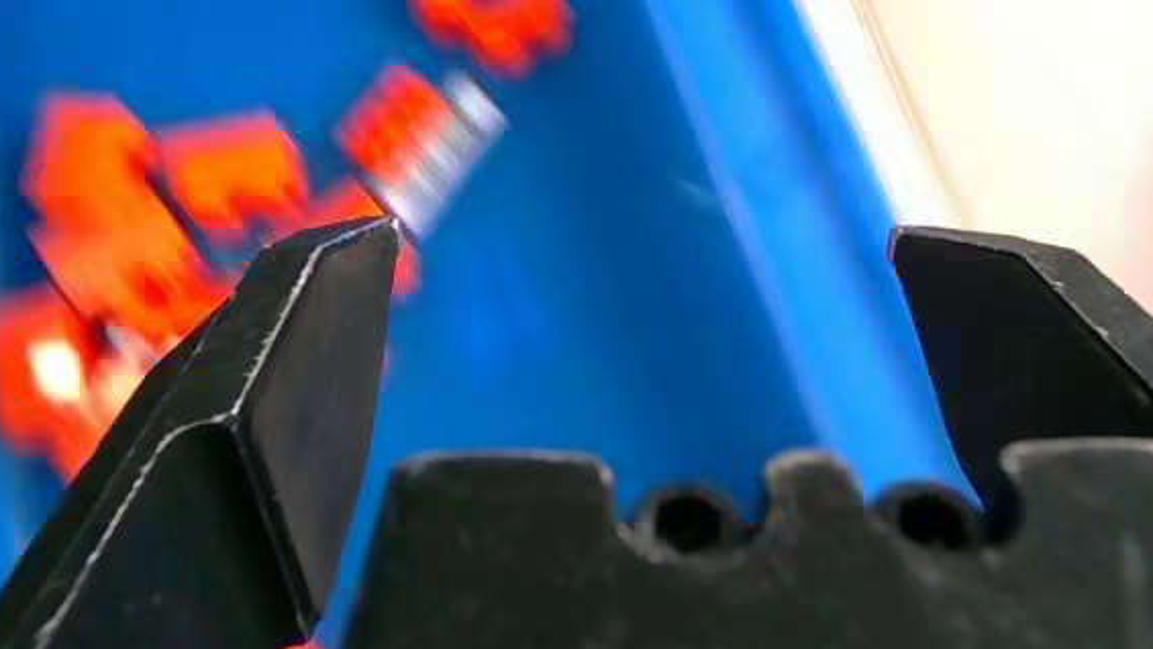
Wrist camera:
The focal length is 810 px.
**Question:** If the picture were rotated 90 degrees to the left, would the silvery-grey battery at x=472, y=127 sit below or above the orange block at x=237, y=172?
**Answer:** above

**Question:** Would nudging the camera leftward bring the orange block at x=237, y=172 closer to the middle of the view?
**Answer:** yes

